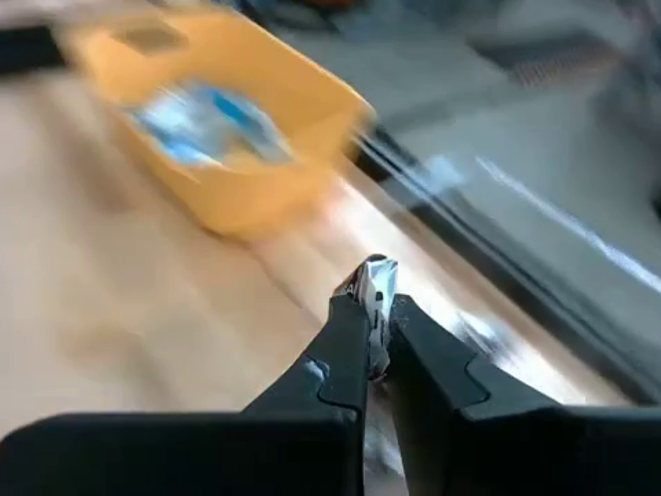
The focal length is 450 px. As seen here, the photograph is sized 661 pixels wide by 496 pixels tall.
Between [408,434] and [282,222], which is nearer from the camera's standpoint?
[408,434]

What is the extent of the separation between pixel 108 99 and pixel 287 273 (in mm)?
182

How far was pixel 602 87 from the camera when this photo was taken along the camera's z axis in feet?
9.27

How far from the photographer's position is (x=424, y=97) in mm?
2287

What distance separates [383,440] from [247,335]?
10.2 cm

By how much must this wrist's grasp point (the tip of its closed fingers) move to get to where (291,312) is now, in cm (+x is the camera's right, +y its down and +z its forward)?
(-3.9, 2.4, 18.7)

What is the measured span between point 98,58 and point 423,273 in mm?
294

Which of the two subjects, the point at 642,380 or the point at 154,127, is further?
the point at 154,127

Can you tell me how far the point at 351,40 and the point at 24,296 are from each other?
8.800 ft

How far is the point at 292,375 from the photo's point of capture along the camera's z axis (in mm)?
68

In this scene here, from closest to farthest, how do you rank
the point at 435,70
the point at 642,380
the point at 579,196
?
the point at 642,380 → the point at 579,196 → the point at 435,70

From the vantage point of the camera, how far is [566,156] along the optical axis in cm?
215.0

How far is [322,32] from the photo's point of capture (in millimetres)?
2636

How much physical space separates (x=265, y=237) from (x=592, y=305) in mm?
244

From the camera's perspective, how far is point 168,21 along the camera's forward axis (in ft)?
1.24

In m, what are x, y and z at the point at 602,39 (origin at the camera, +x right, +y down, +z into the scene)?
(2.200, -1.687, 3.528)

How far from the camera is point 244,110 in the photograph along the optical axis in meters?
0.39

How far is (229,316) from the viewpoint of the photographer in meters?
0.28

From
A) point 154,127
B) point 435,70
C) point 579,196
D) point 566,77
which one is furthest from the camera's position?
point 566,77

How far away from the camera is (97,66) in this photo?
0.34 m

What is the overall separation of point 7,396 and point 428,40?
120.99 inches

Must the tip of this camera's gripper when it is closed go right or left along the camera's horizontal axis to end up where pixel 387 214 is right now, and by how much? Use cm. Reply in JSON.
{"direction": "right", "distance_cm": 3.5}

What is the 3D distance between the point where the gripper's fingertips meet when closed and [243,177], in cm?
18.0

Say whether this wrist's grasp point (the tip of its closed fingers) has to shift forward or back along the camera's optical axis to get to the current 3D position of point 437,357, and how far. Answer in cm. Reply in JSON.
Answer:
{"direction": "back", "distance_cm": 3.6}

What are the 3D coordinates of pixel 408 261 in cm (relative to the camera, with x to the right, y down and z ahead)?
(6.0, 1.0, 34.6)

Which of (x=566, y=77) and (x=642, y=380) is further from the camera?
(x=566, y=77)

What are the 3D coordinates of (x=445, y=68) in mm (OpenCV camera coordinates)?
(674, -1053, 2597)
